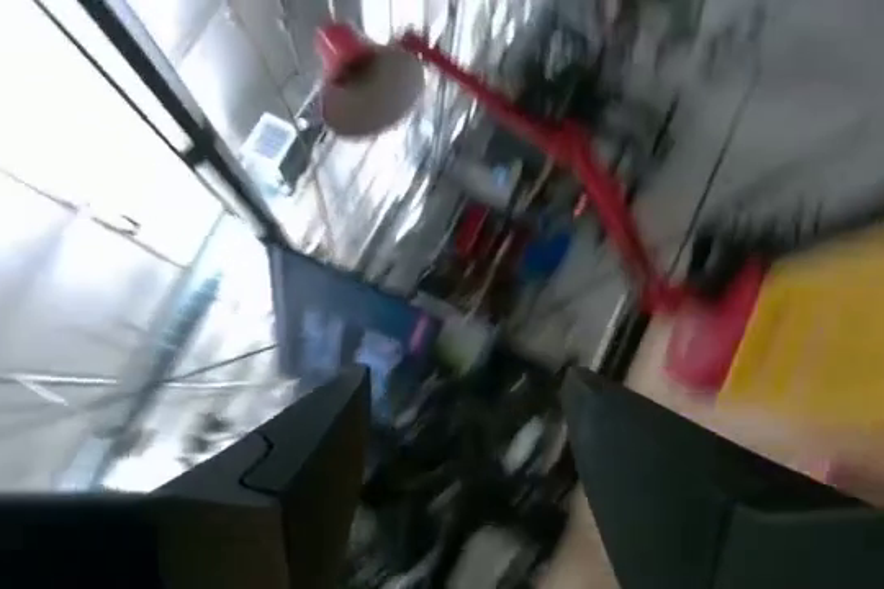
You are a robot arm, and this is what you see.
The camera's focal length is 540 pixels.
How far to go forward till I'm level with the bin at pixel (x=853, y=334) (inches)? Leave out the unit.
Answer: 9.8
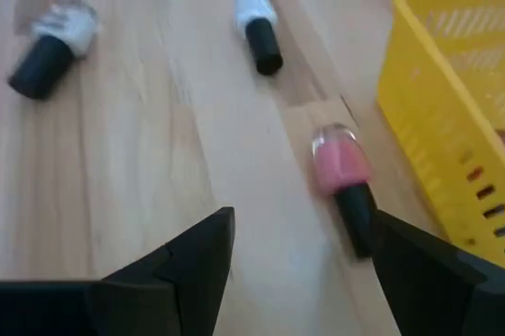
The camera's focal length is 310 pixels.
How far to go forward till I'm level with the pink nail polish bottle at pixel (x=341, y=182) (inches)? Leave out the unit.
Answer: 1.1
